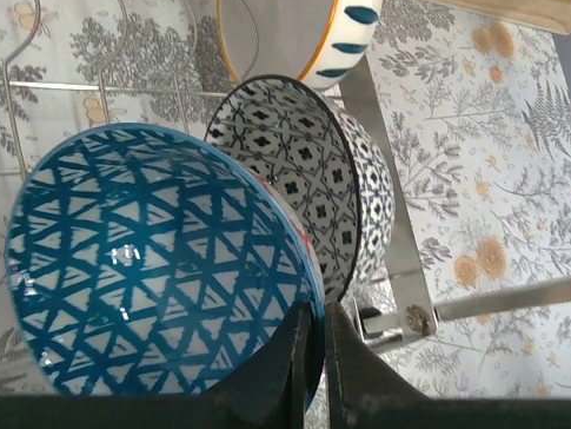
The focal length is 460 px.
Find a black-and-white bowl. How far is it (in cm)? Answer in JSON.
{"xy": [314, 192], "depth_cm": 24.5}
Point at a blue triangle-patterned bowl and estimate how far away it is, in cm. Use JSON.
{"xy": [161, 263], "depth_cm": 17.7}
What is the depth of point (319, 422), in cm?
29.7
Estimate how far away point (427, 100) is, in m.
0.424
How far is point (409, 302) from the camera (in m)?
0.275
